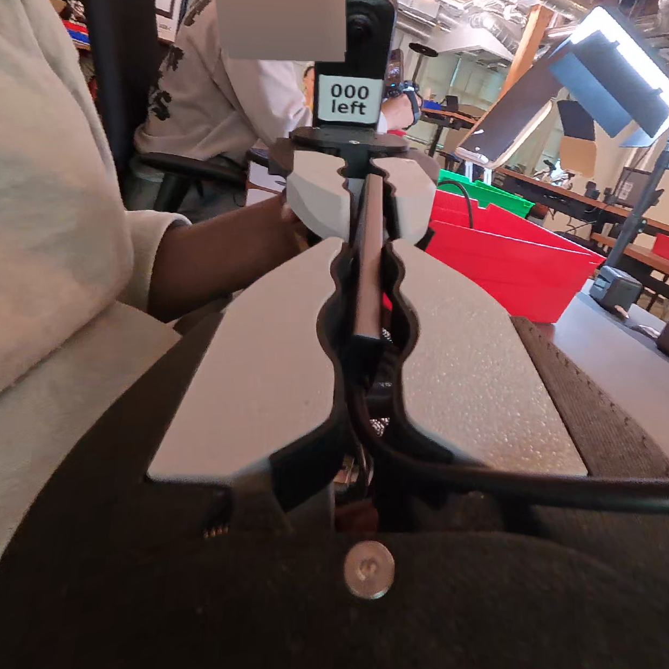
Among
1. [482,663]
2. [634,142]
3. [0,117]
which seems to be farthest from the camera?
[634,142]

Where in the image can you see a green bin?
[484, 195]

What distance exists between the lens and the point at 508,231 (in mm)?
616

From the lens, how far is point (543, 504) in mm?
63

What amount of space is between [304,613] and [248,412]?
0.107 feet

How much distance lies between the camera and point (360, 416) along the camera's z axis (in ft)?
0.33

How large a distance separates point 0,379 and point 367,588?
14.6cm

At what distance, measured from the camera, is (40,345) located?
0.568 feet

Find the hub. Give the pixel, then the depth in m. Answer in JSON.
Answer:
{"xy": [367, 257], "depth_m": 0.132}

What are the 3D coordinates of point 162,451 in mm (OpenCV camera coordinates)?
(-26, 17, 73)

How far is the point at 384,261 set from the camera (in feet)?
0.43

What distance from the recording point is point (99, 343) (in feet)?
0.73

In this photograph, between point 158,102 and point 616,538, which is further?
point 158,102

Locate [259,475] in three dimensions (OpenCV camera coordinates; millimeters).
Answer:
(-11, 20, 70)

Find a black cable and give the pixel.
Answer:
(635, 487)

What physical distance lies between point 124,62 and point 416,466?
108.4cm

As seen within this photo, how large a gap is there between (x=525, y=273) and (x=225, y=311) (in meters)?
0.44

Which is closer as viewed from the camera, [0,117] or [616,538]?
[616,538]

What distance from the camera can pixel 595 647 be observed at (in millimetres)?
47

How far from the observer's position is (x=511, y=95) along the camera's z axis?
48.74 inches
